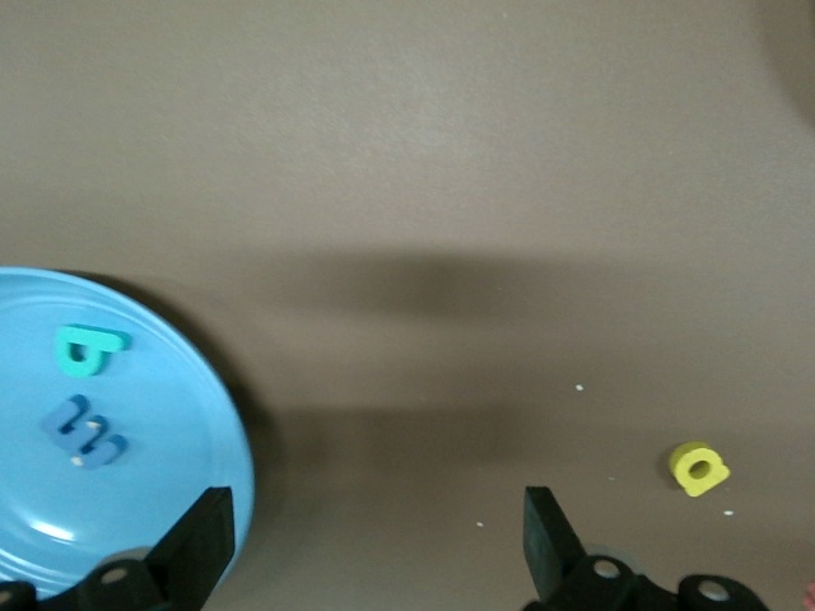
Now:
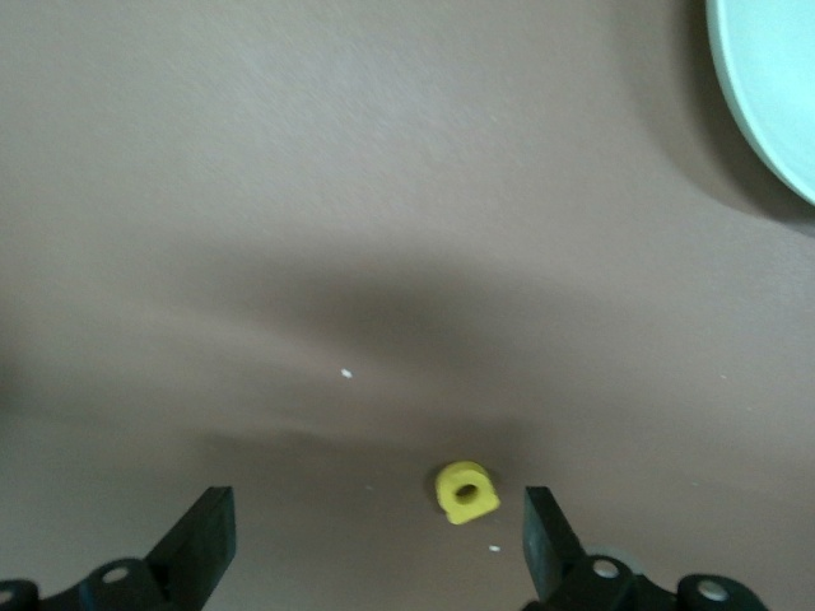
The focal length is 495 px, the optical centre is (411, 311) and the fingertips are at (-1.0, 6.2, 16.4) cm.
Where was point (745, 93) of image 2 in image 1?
out of view
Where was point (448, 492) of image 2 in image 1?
[683, 470]
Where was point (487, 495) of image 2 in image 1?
[718, 468]
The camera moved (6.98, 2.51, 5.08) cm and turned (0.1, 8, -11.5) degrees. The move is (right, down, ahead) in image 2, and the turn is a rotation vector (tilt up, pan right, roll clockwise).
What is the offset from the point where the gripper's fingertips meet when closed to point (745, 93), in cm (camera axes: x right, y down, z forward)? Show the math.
Match in image 1: out of view, so can't triangulate
Estimated depth: about 17.7 cm
Right of the camera: about 12.1 cm
Down from the camera: about -7.9 cm
From the fingertips = (right, down, depth) - fingertips = (12.1, -7.9, 17.7) - (-1.0, 6.2, 16.4) = (13.1, -14.1, 1.3) cm
Is that point where the fingertips would close? no
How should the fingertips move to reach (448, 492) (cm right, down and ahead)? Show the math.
Match in image 1: (683, 470)
Lens distortion: small
Corrected for the turn = (683, 470) rotated by (-0.1, -8, 11.5) degrees = (565, 503)
Parallax in x = 565 - 448 = 117 px
Pixels from centre = 565 - 411 = 154 px
Depth = (focal length * move right - pixels from centre * move ahead) / parallax = (495 * 6.98 - 154 * 5.08) / 117 = (3455.1 - 782.32) / 117 = 2672.78 / 117 = 22.8 cm
Right of the camera = (x - centre x) * depth / focal length = (448 - 411) * 22.8 / 495 = 1.7 cm
Down from the camera = (y - centre y) * depth / focal length = (492 - 311) * 22.8 / 495 = 8.3 cm
From the fingertips = (right, down, depth) - fingertips = (1.7, 8.3, 22.8) - (-1.0, 6.2, 16.4) = (2.7, 2.1, 6.4) cm
Is that point where the fingertips would close? no
